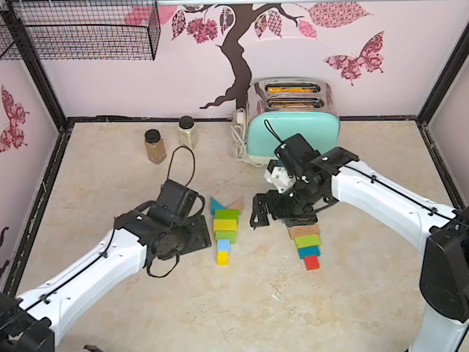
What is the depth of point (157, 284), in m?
0.901
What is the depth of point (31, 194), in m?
1.121
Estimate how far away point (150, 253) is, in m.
0.590
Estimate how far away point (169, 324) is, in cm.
84.8
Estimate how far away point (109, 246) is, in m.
0.545
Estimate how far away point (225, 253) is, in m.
0.915
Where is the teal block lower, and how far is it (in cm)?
(304, 252), 94.3 cm
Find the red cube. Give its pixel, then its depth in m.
(312, 263), 0.927 m
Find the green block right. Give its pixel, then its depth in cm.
(300, 241), 96.0 cm
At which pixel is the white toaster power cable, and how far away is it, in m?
(240, 147), 1.081 m
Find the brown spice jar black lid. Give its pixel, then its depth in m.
(157, 155), 1.096 m
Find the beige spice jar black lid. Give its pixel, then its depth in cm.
(187, 128), 109.6 cm
